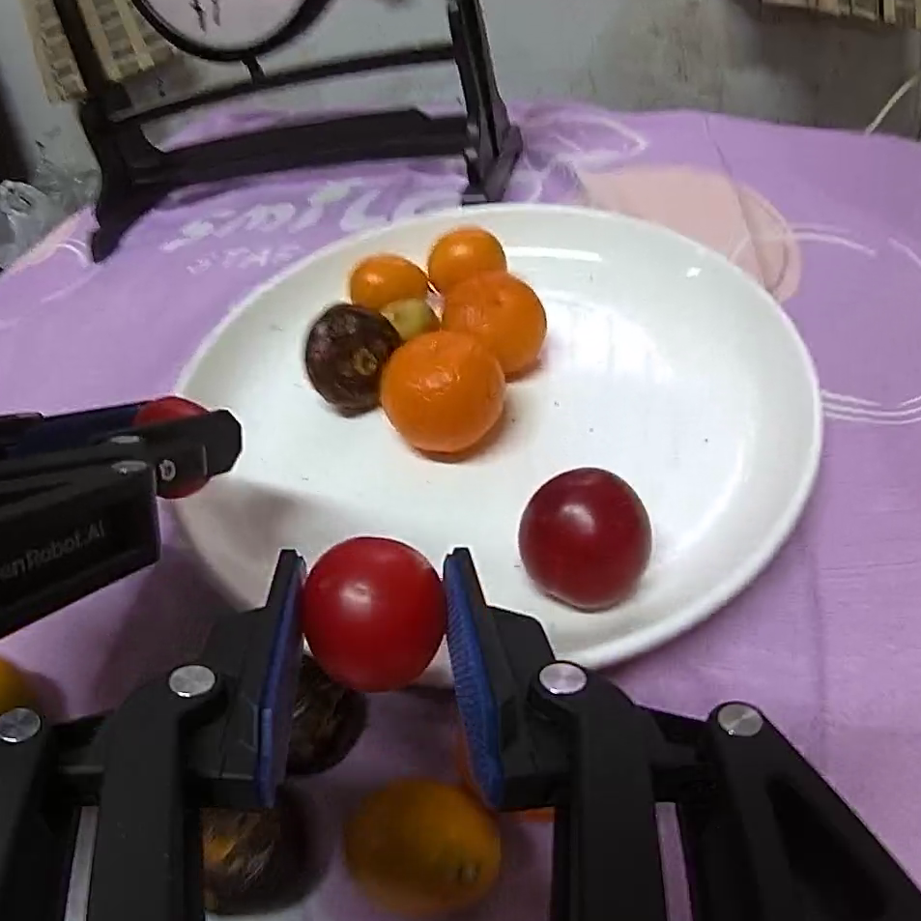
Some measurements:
Prompt: Would nudging the camera rightward bring the white plate at (674, 377) closer to the middle of the view? Return JSON.
Response: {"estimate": "yes"}

Prompt: If this photo were printed on clear film and viewed from the front, would the dark brown fruit at (351, 342) be on the right or left of the red fruit at (588, 538)? Return JSON.
Response: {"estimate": "left"}

Prompt: From the camera's view, which of right or left makes the statement 'the red fruit at (588, 538) lies to the ___ of the orange at (443, 386)' untrue? Return JSON.
Response: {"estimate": "left"}

